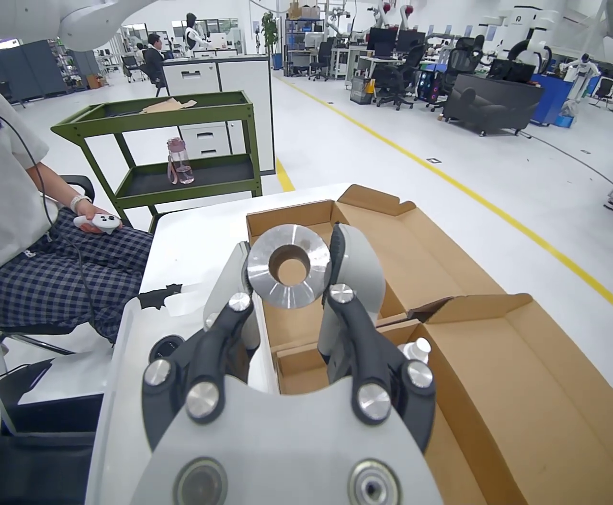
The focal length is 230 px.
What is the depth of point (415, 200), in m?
1.75
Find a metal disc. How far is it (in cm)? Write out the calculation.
Position in the image: (284, 242)
Opposite edges: (288, 224), (288, 308)
Apparent span = 308 − 224 = 84 px
Actual span ≈ 3.8 cm
Depth = focal length × actual span / apparent span = 230 × 3.8 / 84 = 10.4 cm
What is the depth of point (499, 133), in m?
3.11
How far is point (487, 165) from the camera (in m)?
2.26
